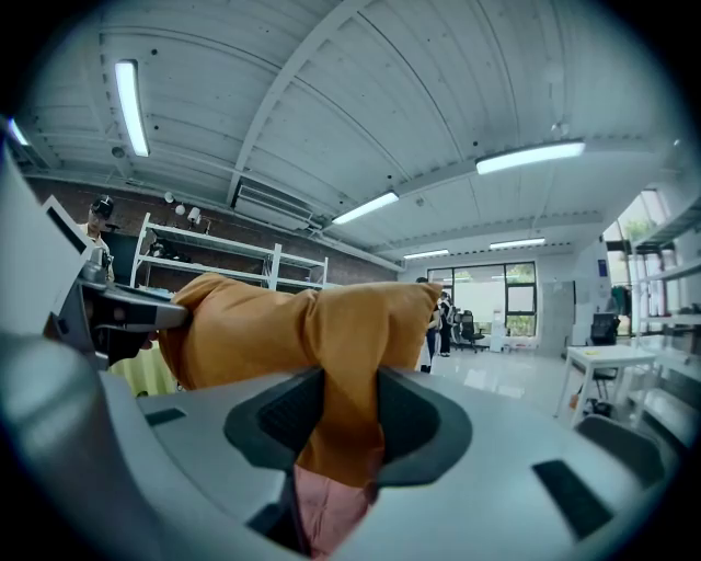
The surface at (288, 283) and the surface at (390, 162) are 2.3 m apart.
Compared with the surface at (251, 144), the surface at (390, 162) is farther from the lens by 0.5 m.
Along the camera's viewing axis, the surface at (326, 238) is 3.4 m out.
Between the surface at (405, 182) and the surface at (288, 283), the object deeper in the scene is the surface at (288, 283).
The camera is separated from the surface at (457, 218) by 2.8 m.
